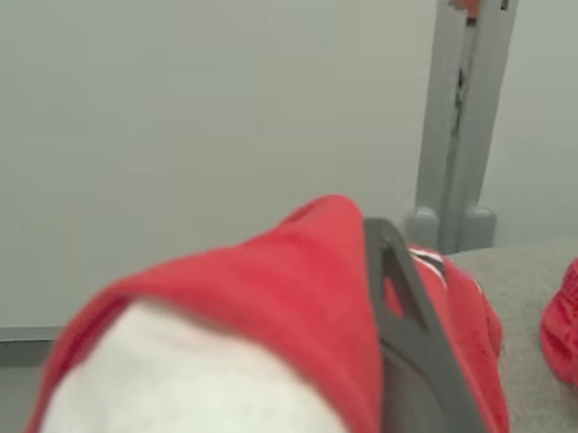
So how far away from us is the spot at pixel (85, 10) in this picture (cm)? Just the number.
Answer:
59.7
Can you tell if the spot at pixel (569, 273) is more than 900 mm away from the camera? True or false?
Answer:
False.
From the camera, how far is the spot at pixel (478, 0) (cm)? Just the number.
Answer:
61.3
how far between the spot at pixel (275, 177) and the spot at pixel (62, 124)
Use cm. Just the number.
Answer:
22.3
